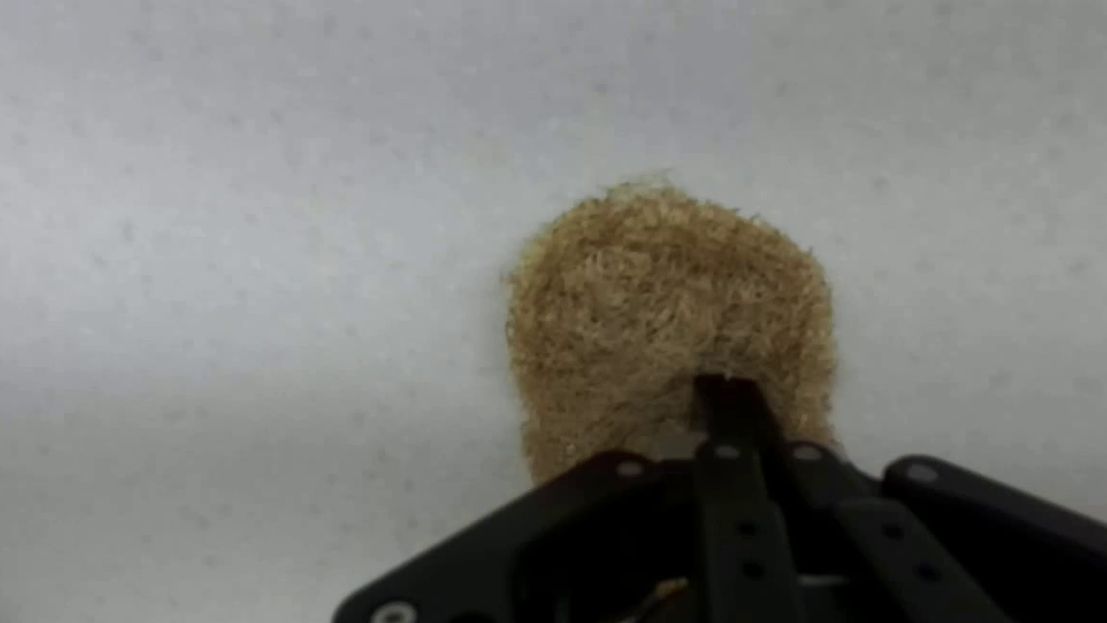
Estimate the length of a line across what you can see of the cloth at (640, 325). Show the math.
Real span ≈ 7.9 cm
Endpoints: (507, 342), (831, 301)
Span in the image = √((831 - 507)² + (342 - 301)²) = 327 px
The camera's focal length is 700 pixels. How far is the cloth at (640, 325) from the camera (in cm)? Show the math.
Depth = focal length × real span / span in the image = 700 × 7.9 / 327 = 16.9 cm
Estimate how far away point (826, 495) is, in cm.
11.3
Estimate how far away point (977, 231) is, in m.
0.159
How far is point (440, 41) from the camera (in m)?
0.161
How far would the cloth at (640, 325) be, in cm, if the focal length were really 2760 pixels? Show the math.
Depth = focal length × real span / span in the image = 2760 × 7.9 / 327 = 66.7 cm
